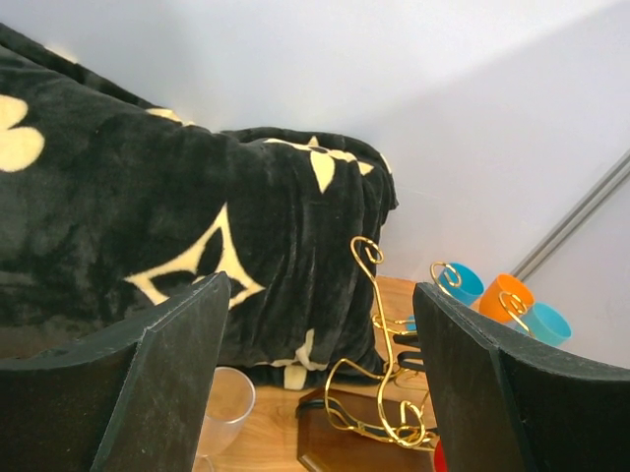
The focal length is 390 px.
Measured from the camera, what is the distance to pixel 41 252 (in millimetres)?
380

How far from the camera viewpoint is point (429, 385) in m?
0.127

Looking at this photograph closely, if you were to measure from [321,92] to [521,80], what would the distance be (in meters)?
0.344

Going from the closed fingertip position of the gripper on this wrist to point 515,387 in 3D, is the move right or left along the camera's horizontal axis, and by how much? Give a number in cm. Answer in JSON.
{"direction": "right", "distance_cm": 3.7}

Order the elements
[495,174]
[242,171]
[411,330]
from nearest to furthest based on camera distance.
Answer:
1. [411,330]
2. [242,171]
3. [495,174]

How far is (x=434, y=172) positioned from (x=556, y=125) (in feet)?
0.793

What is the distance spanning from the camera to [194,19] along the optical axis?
514 millimetres

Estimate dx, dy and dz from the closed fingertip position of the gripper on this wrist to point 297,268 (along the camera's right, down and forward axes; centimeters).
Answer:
(-2.8, 1.7, 31.8)

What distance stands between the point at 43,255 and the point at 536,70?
0.755 meters

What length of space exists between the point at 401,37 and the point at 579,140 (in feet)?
1.445

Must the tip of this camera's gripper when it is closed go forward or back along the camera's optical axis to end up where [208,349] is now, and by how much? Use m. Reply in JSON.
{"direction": "back", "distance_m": 0.023}

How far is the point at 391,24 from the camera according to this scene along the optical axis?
1.835 ft

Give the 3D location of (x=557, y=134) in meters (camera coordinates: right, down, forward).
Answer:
(0.456, -0.203, 0.733)

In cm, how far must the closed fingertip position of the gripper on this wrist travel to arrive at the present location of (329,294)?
35.0

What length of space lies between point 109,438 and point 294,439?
537 mm

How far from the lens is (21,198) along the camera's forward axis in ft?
1.225

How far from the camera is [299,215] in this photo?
47.4 centimetres

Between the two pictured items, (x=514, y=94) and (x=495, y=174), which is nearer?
(x=514, y=94)

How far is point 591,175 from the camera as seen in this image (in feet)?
2.680

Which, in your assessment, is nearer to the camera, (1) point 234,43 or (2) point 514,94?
(1) point 234,43

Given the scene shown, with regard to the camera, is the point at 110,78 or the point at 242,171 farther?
the point at 110,78

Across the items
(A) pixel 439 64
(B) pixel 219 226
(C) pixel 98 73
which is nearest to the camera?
(B) pixel 219 226

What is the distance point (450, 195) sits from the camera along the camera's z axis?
2.595 ft

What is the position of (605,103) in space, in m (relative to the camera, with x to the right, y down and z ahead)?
(0.528, -0.252, 0.704)

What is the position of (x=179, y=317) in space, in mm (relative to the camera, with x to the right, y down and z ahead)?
(-37, 20, 101)

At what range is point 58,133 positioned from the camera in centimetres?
39.7

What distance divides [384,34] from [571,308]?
0.711 metres
